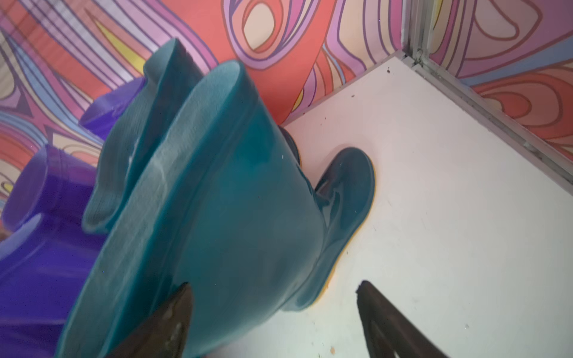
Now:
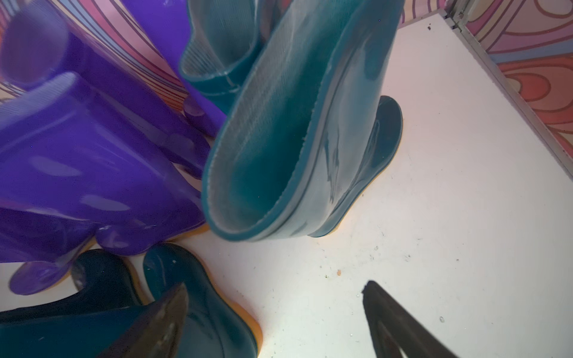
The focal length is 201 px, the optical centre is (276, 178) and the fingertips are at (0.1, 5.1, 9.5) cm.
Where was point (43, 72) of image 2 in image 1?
[23, 216]
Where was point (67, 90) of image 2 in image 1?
[35, 229]
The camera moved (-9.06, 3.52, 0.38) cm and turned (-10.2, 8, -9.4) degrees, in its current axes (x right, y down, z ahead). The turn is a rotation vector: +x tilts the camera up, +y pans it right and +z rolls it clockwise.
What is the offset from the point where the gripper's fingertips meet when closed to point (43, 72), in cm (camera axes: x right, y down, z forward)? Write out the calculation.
Match in image 1: (23, 216)
Lens distortion: small
Without the rotation = (23, 216) rotated by (10.2, -8, 9.4) degrees = (-66, 131)
Parallax in x = -66 - 43 = -109 px
Pixels from centre = -66 - 276 = -342 px
Depth = (focal length · move right - pixels from centre · move ahead) / parallax = (201 · (-9.06) - (-342) · 0.38) / (-109) = (-1821.06 - (-129.96)) / (-109) = -1691.1 / (-109) = 15.5 cm
Right of the camera ≈ -18.0 cm
Down from the camera ≈ -7.7 cm
Offset = (right, down, depth) - fingertips = (-18.0, -7.7, 15.5) - (0.1, 5.1, 9.5) = (-18.1, -12.8, 6.0) cm
Between the fingers? no
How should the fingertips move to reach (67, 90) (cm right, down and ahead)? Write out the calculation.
Match in image 1: (35, 229)
Lens distortion: small
Without the rotation = (35, 229) rotated by (10.2, -8, 9.4) degrees = (-47, 149)
Parallax in x = -47 - 67 = -114 px
Pixels from centre = -47 - 276 = -323 px
Depth = (focal length · move right - pixels from centre · move ahead) / parallax = (201 · (-9.06) - (-323) · 0.38) / (-114) = (-1821.06 - (-122.74)) / (-114) = -1698.32 / (-114) = 14.9 cm
Right of the camera ≈ -15.6 cm
Down from the camera ≈ -6.2 cm
Offset = (right, down, depth) - fingertips = (-15.6, -6.2, 14.9) - (0.1, 5.1, 9.5) = (-15.7, -11.3, 5.4) cm
Between the fingers? no
